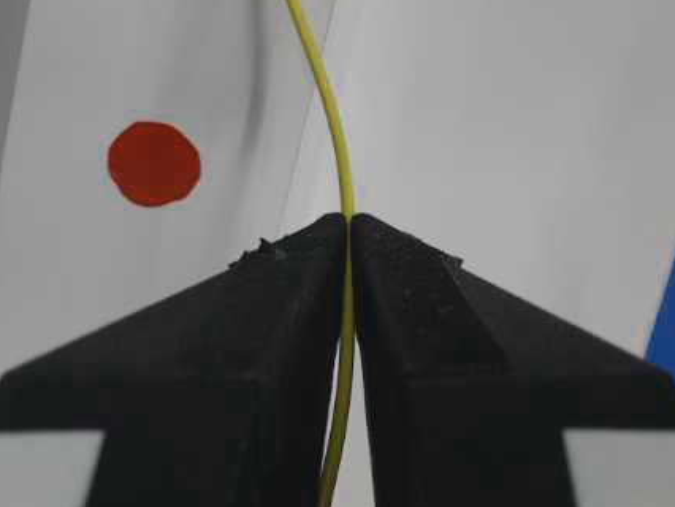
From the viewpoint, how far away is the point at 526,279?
22.2cm

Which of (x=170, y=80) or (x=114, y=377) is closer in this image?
(x=114, y=377)

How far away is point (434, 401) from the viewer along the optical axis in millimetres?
76

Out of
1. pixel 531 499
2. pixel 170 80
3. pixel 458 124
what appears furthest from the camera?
pixel 458 124

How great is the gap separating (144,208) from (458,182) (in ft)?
0.22

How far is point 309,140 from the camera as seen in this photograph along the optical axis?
20.8cm

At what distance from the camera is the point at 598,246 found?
0.22 metres

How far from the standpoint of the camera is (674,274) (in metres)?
0.23

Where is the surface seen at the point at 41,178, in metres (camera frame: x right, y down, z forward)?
(-0.055, -0.014, 0.187)

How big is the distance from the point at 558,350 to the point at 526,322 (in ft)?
0.04

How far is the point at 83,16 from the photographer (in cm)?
18.1

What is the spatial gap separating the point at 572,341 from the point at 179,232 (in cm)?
11.5

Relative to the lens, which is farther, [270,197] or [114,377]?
[270,197]

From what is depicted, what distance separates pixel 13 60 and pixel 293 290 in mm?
103

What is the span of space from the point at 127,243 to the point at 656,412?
0.13 metres

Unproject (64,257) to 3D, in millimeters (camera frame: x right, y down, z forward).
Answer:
(-52, 1, 191)

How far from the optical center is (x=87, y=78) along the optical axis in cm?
18.4

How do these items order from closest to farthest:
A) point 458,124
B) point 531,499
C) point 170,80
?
point 531,499 → point 170,80 → point 458,124

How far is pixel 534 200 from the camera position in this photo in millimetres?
217

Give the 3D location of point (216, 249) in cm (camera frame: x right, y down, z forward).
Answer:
(-2.3, -0.1, 19.4)

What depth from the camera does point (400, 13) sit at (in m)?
0.20

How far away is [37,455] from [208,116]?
0.12 m

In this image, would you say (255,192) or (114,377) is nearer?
(114,377)
